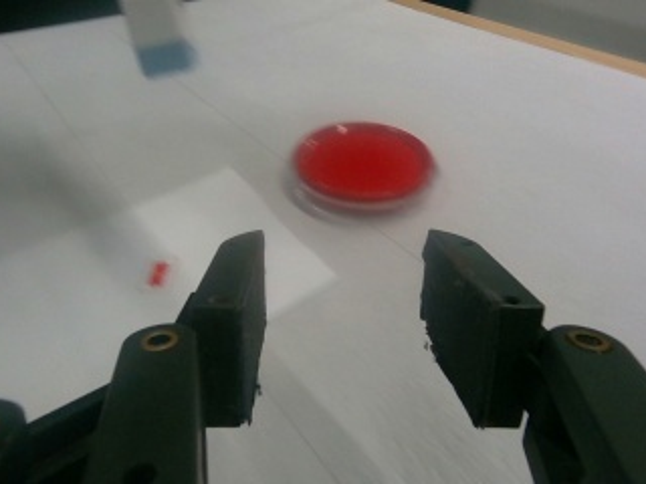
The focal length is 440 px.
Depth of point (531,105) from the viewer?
It's about 321 mm away.
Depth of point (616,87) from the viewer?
It's about 346 mm away.
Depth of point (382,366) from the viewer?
It's about 164 mm away.
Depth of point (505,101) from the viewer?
It's about 327 mm away.
